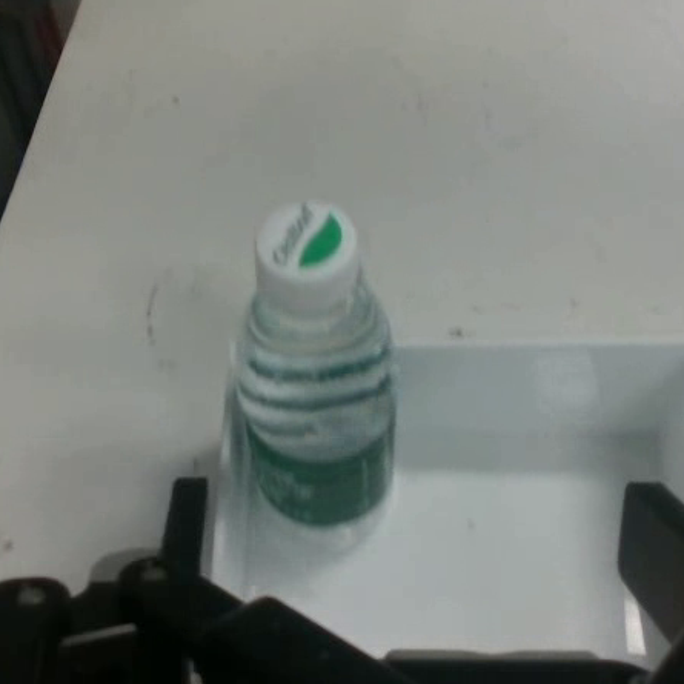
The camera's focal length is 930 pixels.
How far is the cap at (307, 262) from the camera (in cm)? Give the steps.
True size ≈ 3.5 cm
Edge pixels: (307, 202), (307, 314)
Size in the image = 314 − 202 = 112 px
Depth = focal length × true size ÷ size in the image = 930 × 3.5 ÷ 112 = 29.1 cm
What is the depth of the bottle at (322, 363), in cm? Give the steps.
True size ≈ 5.5 cm
Edge pixels: (237, 368), (391, 360)
Size in the image = √((391 − 237)² + (368 − 360)²) = 154 px
Depth = focal length × true size ÷ size in the image = 930 × 5.5 ÷ 154 = 33.2 cm
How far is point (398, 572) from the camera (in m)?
0.414
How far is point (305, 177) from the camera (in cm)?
55.8
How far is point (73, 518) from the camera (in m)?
0.446
